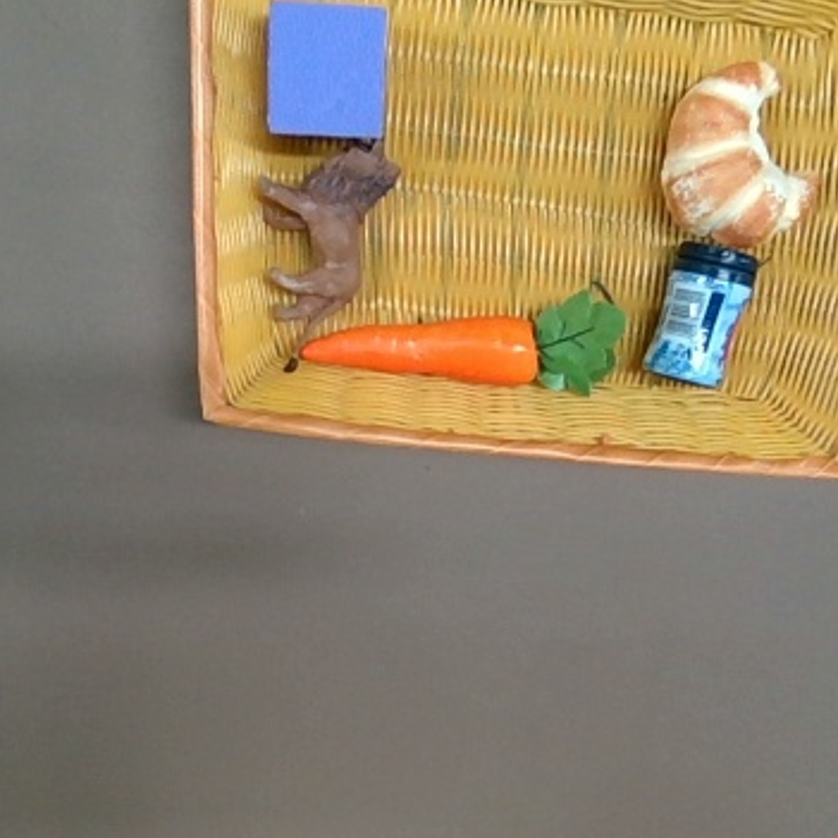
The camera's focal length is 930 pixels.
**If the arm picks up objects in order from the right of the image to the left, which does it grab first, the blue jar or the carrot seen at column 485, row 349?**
the blue jar

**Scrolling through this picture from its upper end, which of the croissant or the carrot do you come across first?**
the croissant

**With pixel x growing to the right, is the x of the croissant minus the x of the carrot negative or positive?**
positive

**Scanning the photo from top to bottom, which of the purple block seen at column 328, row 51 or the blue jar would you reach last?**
the blue jar

